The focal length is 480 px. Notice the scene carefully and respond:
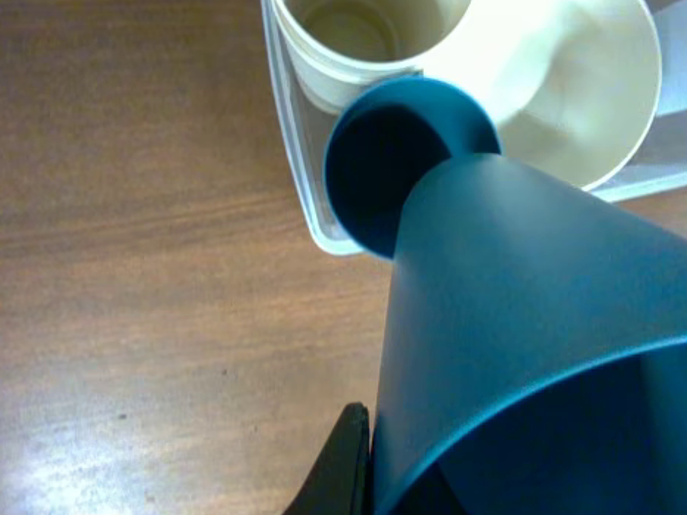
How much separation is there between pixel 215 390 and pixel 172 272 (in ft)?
0.349

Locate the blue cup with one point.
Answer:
(571, 331)

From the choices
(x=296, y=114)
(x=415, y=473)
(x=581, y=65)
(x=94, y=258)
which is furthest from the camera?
(x=94, y=258)

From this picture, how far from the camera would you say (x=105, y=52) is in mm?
382

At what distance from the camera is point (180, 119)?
390 millimetres

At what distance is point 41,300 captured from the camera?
40.0 cm

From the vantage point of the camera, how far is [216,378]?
1.362 feet

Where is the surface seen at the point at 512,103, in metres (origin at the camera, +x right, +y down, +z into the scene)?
(0.138, -0.125, 0.379)

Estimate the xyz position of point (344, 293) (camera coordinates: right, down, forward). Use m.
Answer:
(0.002, 0.031, 0.413)

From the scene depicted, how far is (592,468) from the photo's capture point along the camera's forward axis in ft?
0.399

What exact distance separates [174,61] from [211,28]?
3.9 cm

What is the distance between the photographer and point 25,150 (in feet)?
1.269

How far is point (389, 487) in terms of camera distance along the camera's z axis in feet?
0.203

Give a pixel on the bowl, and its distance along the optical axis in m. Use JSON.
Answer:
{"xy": [578, 81], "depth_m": 0.364}

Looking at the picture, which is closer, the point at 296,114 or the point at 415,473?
the point at 415,473

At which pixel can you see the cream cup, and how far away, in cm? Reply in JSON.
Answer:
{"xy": [372, 30], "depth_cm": 38.3}

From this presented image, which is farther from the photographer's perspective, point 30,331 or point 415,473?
point 30,331

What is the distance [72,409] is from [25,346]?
6.4 centimetres

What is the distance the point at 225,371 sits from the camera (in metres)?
0.415

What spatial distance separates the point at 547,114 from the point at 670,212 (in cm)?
16.3
